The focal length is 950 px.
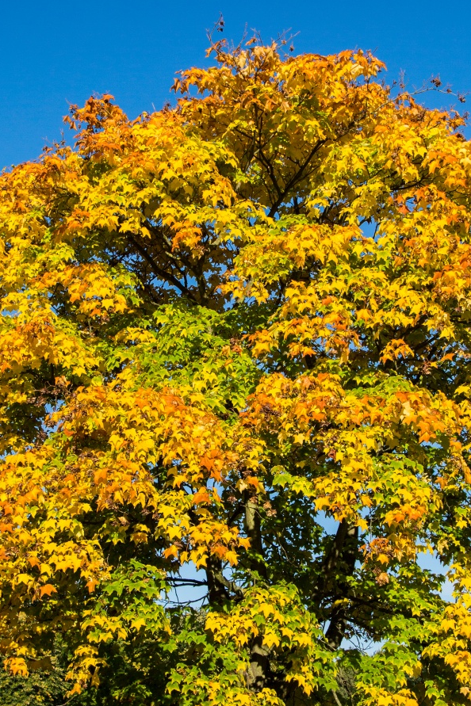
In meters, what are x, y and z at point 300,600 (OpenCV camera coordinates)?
(0.79, 2.99, 11.43)

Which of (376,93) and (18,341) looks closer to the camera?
(18,341)

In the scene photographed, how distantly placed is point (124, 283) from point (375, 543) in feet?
15.3

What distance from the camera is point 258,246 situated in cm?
1170

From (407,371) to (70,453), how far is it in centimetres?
470

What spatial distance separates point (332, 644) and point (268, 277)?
481 centimetres

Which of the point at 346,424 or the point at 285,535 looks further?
the point at 285,535

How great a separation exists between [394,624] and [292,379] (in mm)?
3281

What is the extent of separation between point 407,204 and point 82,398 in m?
4.73

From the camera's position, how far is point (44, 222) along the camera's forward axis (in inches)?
545

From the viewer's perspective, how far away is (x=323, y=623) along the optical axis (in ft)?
43.1

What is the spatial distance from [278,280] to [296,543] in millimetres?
3556

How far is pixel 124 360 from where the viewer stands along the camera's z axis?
1186cm

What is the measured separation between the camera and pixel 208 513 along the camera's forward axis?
10.7 meters

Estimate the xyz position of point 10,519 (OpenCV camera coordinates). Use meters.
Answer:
(-2.36, 1.75, 10.08)

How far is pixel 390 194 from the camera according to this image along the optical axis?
12861mm

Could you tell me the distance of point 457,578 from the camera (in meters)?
11.4

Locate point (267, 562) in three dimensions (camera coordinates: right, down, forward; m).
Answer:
(0.42, 2.70, 12.15)

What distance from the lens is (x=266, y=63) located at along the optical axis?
1321 cm

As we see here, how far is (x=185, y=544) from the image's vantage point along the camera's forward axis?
11241mm

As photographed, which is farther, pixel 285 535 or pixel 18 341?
pixel 285 535
